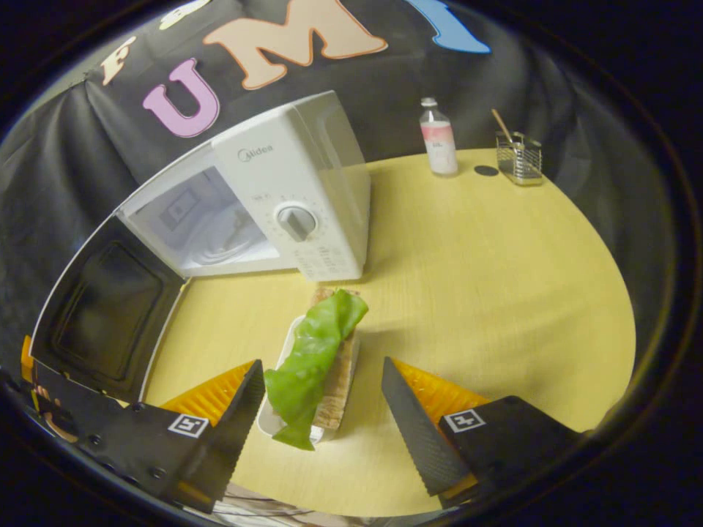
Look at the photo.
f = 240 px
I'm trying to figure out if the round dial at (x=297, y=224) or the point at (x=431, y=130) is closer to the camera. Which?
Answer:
the round dial at (x=297, y=224)
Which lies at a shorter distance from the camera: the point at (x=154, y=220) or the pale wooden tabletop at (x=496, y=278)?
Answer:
the pale wooden tabletop at (x=496, y=278)
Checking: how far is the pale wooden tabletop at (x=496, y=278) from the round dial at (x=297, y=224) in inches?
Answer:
9.5 inches
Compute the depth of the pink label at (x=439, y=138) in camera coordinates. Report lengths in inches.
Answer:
14.0 inches
